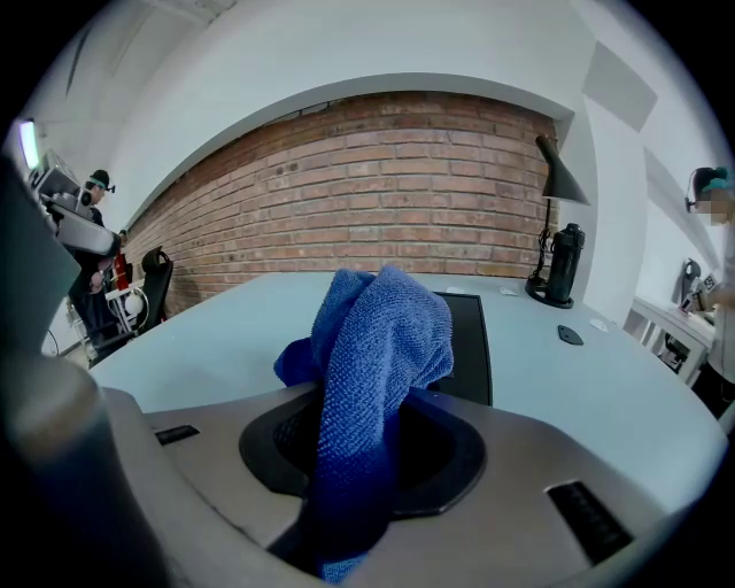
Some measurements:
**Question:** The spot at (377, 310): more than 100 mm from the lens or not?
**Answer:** No

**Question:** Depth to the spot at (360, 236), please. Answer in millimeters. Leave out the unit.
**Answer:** 635

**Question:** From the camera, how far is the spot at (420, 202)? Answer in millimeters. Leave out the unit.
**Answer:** 553

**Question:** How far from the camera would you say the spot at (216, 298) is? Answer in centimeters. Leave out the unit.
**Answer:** 48.4

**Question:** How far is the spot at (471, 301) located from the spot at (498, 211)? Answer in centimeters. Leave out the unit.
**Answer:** 58.2

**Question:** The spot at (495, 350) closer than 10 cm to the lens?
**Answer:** No

